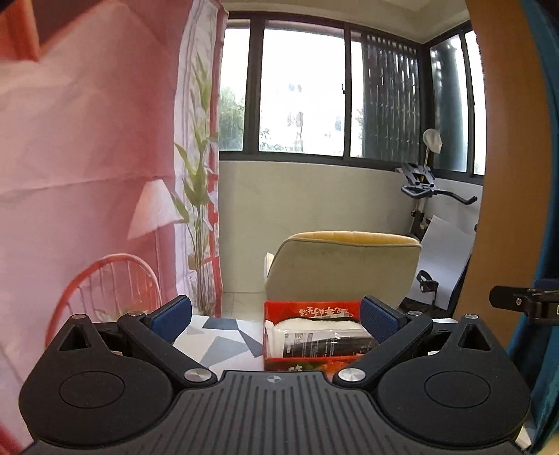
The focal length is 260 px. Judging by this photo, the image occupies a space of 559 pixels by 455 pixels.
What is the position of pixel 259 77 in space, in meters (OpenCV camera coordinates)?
(-0.132, -1.230, 1.748)

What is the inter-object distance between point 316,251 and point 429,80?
2.234m

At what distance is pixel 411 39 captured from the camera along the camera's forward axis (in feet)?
5.451

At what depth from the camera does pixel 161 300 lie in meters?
0.655

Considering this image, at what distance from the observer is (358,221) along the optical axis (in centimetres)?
194.8

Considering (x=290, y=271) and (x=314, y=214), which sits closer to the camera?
(x=290, y=271)

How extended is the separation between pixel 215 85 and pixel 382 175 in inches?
57.63

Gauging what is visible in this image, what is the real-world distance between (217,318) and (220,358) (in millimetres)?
192

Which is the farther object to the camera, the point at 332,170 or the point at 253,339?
the point at 332,170

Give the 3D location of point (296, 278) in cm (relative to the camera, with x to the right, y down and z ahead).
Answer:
(5.4, 11.5, 71.7)

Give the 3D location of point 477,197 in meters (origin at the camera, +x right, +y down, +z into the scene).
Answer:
(1.238, -0.242, 1.243)

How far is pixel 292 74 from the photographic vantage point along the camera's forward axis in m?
1.767

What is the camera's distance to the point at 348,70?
1765mm

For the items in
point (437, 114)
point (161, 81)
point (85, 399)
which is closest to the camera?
point (85, 399)

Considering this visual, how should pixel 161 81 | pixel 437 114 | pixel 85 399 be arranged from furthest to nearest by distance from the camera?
pixel 437 114 → pixel 161 81 → pixel 85 399

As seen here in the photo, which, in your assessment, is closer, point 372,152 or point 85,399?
point 85,399

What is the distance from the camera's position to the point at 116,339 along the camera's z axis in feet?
0.268

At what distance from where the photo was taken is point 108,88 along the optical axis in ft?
1.143

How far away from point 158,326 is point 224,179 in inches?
70.07

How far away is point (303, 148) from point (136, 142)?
5.289 feet

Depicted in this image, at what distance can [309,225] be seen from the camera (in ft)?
6.324

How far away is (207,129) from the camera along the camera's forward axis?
883 mm

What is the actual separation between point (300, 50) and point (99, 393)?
228.7 cm
